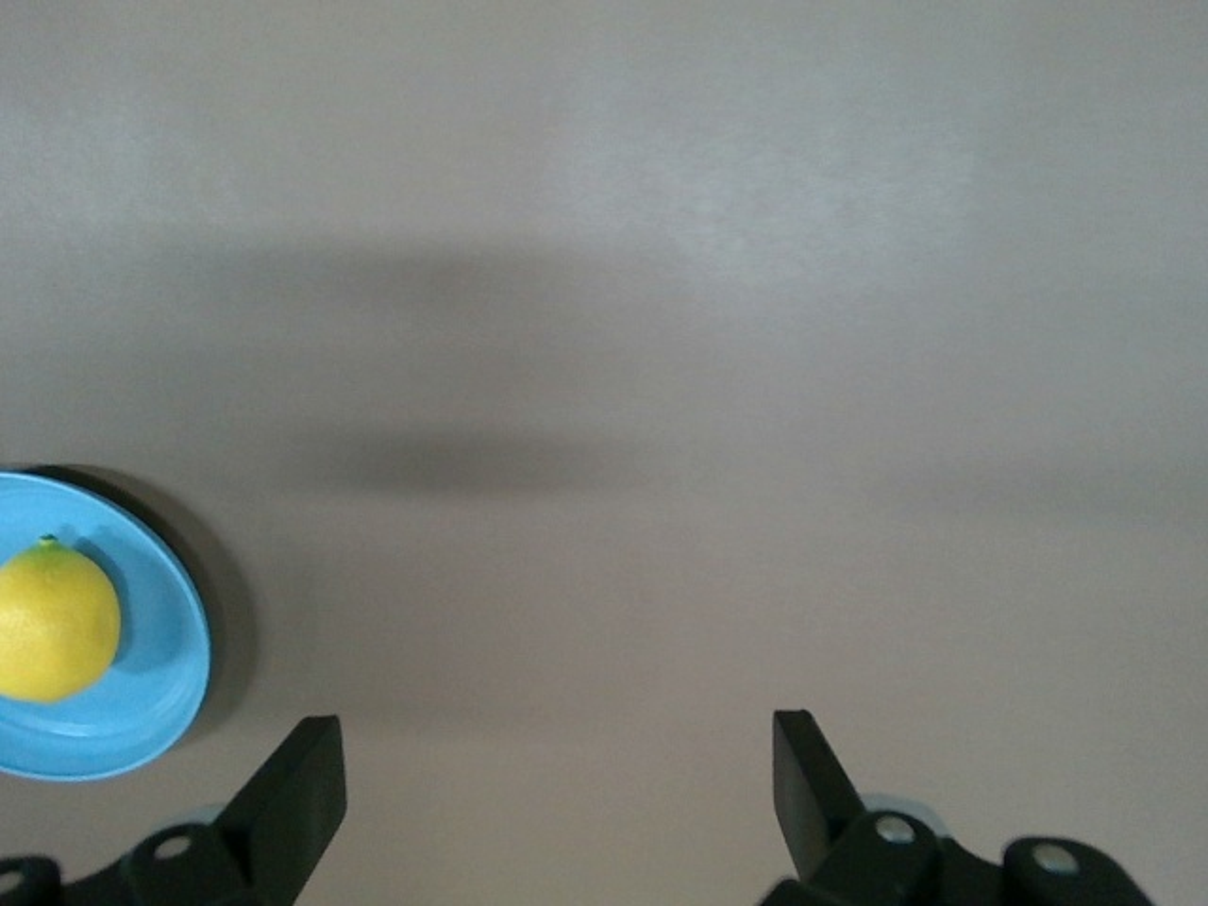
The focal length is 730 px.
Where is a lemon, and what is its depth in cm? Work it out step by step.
Position in the image: (55, 621)
Endpoints: (61, 544), (61, 699)
Apparent span = 699 - 544 = 155 px
Physical span ≈ 8.5 cm
Depth = focal length · physical span / apparent span = 730 · 8.5 / 155 = 40.0 cm
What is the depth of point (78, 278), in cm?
38.6
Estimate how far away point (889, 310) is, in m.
0.389
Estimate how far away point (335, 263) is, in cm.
38.3
